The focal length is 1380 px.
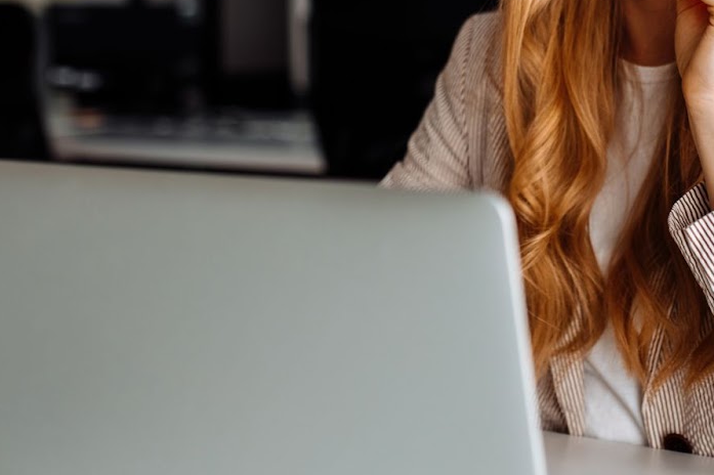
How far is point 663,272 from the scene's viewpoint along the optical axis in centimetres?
110

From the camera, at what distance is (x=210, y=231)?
2.00 ft

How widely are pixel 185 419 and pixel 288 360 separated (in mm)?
79

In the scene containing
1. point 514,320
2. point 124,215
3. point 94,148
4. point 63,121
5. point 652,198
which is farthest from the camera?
point 63,121

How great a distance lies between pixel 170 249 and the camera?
0.63m

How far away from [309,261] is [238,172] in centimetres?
7

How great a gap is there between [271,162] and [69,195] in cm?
303

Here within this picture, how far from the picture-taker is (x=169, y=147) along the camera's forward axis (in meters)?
3.85

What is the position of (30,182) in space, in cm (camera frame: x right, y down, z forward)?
(-16, -3, 68)

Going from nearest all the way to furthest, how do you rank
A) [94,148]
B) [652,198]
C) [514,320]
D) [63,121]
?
1. [514,320]
2. [652,198]
3. [94,148]
4. [63,121]

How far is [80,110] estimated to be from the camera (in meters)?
5.44

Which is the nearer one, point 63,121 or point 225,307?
point 225,307

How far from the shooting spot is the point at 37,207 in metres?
0.68

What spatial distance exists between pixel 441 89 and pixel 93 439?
703mm

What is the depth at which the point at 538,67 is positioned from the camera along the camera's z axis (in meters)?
1.20

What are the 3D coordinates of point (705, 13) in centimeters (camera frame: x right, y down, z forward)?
(26, -17, 102)

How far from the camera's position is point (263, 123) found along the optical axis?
4.52 m

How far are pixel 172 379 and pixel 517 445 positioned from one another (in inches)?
7.1

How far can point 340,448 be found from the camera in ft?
2.01

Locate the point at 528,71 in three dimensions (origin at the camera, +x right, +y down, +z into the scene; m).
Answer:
(0.15, -0.15, 1.21)

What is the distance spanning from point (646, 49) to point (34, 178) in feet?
2.24

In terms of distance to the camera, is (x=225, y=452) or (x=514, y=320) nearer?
(x=514, y=320)

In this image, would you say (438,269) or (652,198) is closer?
(438,269)
